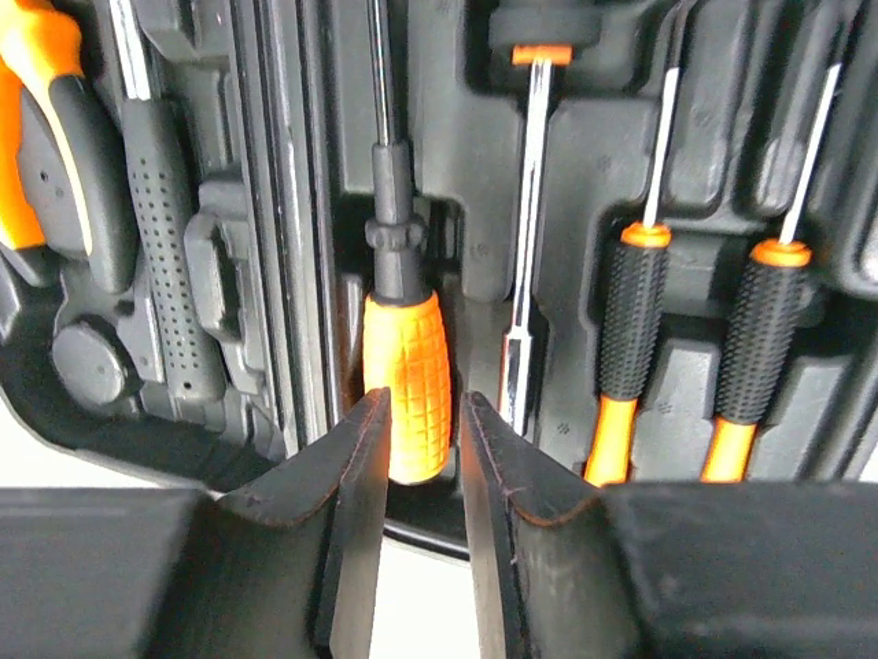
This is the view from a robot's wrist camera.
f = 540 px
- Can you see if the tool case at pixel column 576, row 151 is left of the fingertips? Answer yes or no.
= no
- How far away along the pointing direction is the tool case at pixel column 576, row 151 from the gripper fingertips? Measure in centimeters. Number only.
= 3.0
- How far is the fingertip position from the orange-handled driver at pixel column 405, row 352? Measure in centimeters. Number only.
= 1.4
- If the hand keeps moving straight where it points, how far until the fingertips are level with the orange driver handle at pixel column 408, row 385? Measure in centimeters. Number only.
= 0.5
